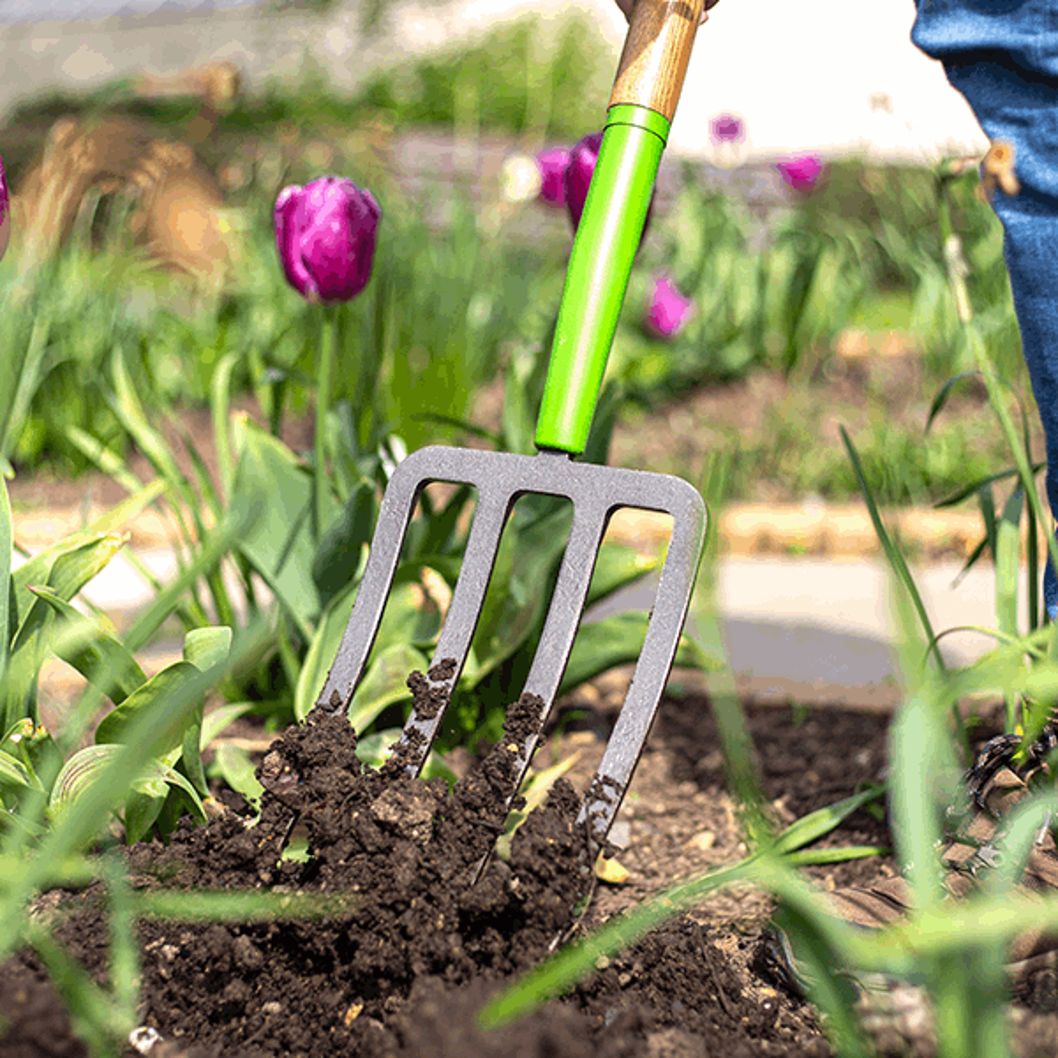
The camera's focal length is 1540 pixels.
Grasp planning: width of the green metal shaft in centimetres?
3.2 cm
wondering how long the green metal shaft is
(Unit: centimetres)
20.4 cm
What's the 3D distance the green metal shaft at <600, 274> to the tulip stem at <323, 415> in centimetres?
28.1 cm
